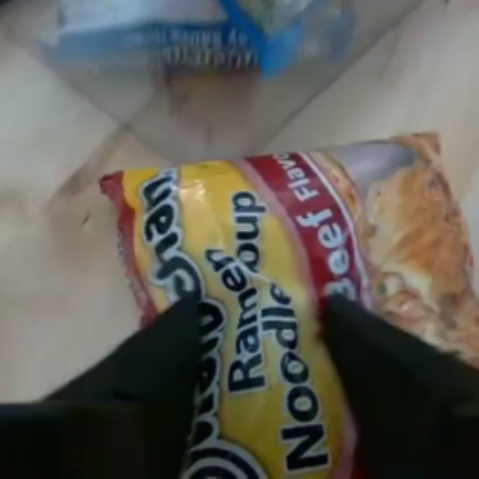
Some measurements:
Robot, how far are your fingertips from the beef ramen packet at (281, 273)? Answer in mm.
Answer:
About 20 millimetres
